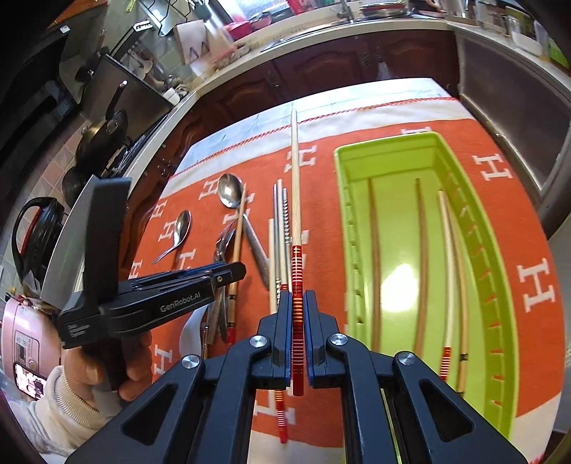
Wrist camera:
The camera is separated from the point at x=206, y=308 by 9.0 inches.
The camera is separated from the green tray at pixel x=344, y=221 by 6.4 inches.
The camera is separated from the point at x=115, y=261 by 4.1 inches.
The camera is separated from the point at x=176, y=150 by 24.7 inches.
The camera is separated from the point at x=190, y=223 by 13.2 inches.
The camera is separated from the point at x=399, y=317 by 6.1 inches.
